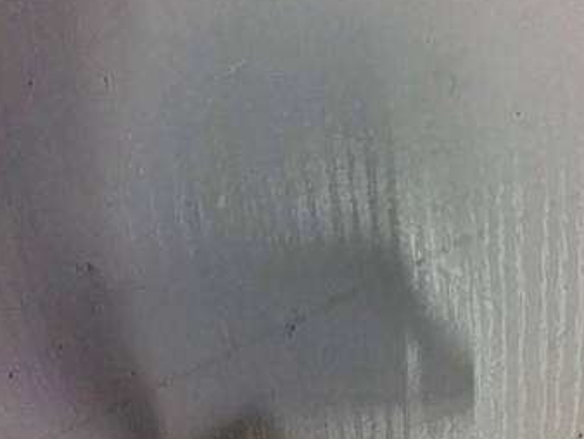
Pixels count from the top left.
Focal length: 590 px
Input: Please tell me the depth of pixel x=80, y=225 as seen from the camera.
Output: Close to 9.1 cm.
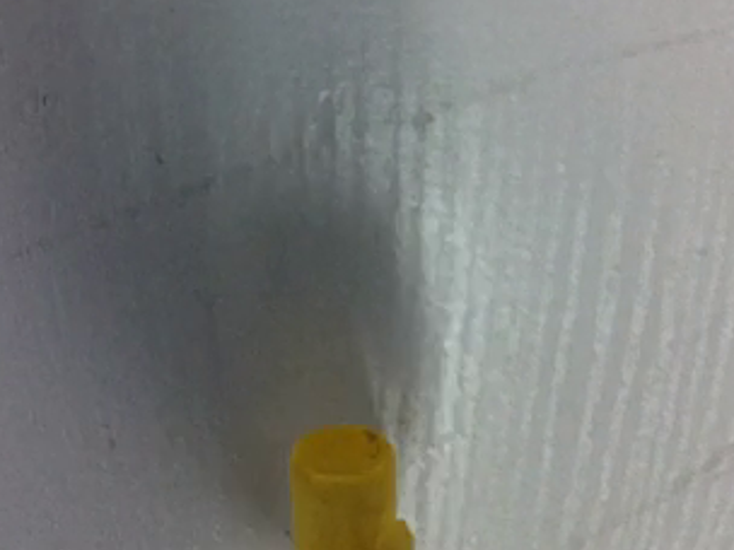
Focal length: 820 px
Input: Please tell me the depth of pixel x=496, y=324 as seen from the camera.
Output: Close to 9.7 cm.
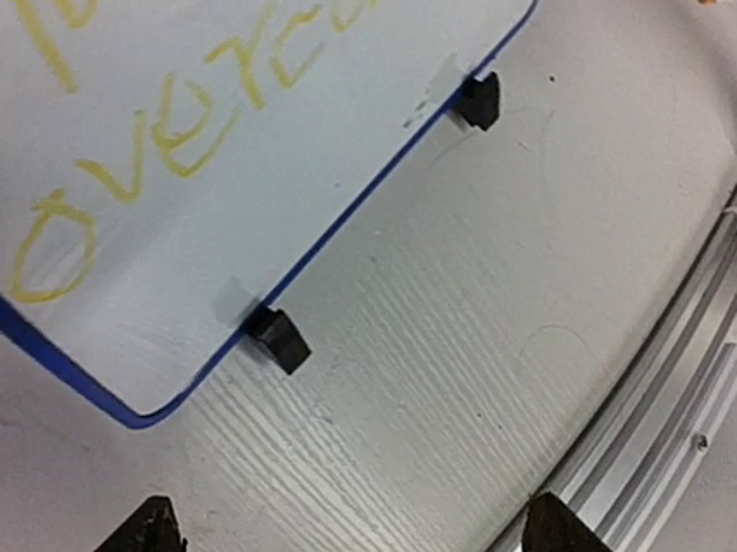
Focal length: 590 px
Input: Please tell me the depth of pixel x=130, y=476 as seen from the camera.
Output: Close to 20.6 cm.
